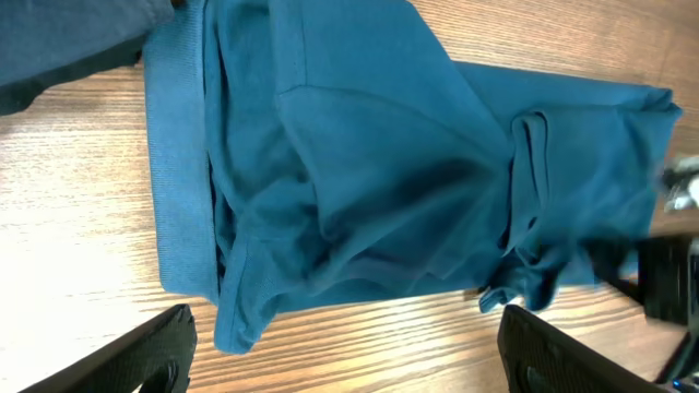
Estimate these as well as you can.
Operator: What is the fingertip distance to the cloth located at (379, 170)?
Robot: roughly 6.7 in
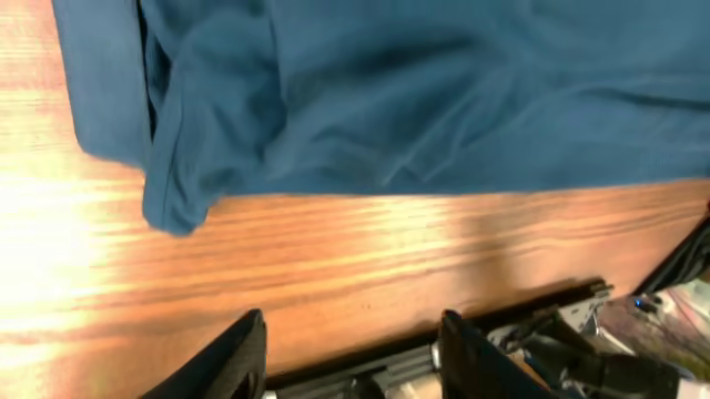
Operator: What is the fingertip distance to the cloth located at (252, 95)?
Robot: roughly 6.3 in
